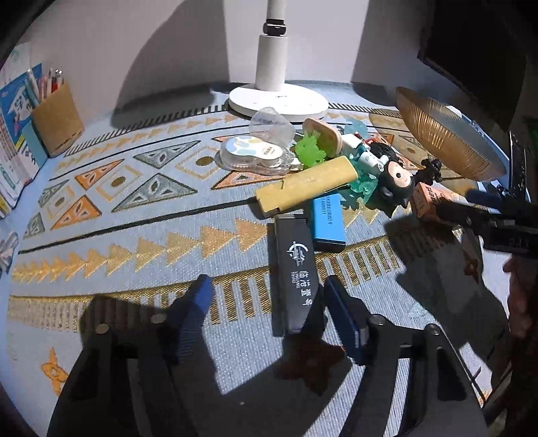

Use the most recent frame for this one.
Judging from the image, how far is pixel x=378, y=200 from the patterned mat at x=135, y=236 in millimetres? 217
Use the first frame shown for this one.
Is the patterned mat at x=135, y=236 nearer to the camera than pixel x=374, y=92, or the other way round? patterned mat at x=135, y=236
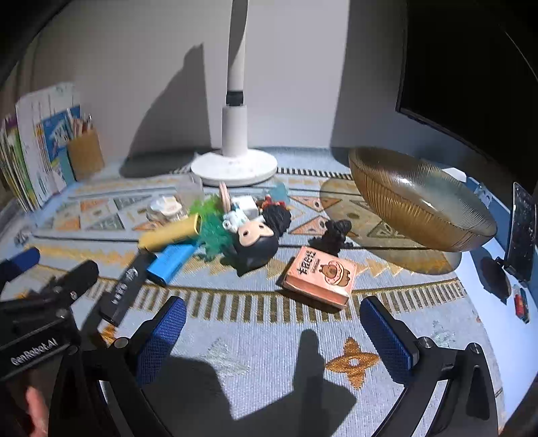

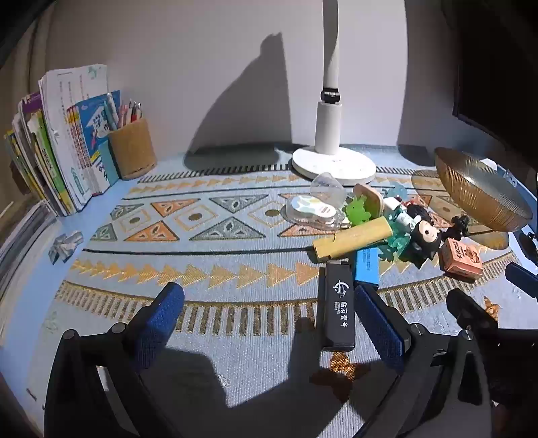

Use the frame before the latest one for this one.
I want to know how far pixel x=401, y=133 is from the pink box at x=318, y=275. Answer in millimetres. 464
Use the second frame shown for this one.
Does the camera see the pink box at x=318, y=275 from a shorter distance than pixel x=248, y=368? No
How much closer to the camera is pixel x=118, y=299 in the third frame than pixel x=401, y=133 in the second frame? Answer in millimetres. 233
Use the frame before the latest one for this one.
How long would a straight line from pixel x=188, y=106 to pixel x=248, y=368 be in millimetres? 479
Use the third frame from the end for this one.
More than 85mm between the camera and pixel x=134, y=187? Yes
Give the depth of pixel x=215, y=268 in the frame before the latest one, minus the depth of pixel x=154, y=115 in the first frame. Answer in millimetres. -73
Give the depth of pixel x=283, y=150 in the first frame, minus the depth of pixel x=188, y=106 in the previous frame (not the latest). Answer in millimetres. -175
